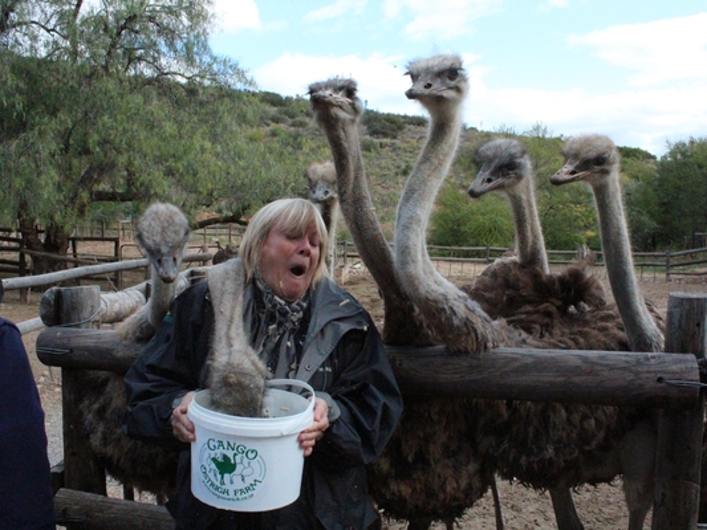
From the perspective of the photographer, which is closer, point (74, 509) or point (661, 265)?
point (74, 509)

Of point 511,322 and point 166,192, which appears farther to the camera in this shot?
point 166,192

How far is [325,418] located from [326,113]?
1.18 metres

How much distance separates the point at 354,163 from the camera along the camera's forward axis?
246cm

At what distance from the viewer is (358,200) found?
2420 mm

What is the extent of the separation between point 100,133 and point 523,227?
8.82m

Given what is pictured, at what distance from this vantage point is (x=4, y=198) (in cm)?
1014

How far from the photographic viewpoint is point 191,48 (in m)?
12.5

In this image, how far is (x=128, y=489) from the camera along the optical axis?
9.92 feet

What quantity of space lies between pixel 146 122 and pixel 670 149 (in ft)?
73.6

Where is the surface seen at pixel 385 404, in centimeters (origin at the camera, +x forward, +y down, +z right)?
(177, 36, 8)

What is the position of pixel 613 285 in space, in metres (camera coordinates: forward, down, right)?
(2.71, 0.08, 1.04)

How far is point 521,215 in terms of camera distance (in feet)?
11.2

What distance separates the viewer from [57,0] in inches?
453

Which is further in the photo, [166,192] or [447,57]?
[166,192]

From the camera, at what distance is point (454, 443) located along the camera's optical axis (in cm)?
242

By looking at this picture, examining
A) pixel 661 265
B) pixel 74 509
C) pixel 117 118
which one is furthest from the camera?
pixel 661 265

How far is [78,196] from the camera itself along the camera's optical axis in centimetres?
1126

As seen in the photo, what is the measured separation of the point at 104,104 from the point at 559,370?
10215 mm

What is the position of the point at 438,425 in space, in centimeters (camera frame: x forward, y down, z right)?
(238, 56, 30)

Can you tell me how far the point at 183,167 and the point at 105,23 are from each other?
2.95 metres

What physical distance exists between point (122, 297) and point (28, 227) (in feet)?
34.3

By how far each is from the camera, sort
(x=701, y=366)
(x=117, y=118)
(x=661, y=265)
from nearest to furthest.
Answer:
(x=701, y=366), (x=117, y=118), (x=661, y=265)
